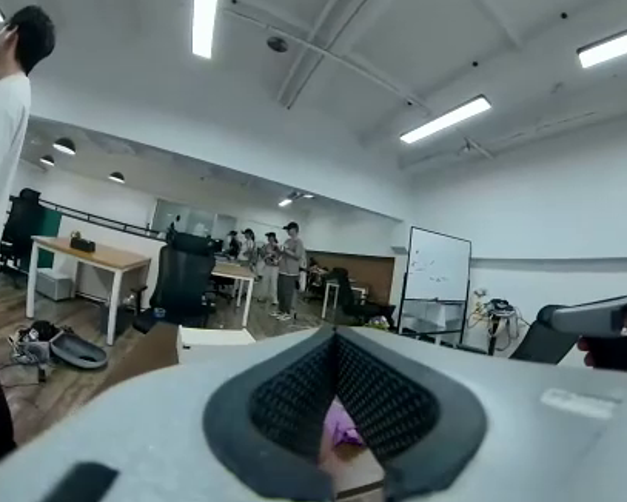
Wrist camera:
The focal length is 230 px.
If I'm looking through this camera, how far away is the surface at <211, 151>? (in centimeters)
Approx. 292.2 cm.
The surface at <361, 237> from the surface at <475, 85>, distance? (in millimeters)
Approx. 4103 mm.
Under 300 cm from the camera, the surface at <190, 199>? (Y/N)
N.
